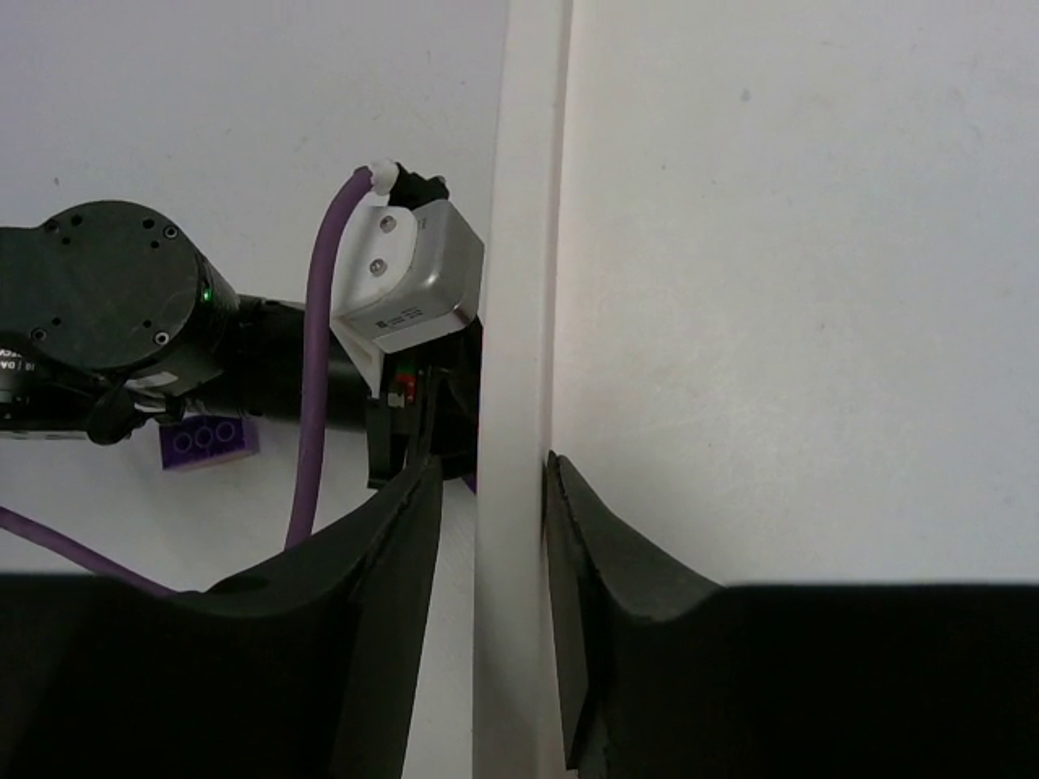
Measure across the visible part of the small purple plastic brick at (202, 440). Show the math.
True size ≈ 6.5 cm
Edges: (161, 448), (255, 431)
Size in pixels = √((255 - 161)² + (448 - 431)²) = 96 px
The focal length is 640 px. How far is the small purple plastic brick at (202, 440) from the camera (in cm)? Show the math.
Depth = focal length × true size / size in pixels = 640 × 6.5 / 96 = 43.3 cm
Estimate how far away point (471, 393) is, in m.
0.273
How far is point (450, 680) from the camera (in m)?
0.382
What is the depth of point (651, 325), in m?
0.138
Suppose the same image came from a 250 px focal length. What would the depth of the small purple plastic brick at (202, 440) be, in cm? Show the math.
Depth = focal length × true size / size in pixels = 250 × 6.5 / 96 = 16.9 cm
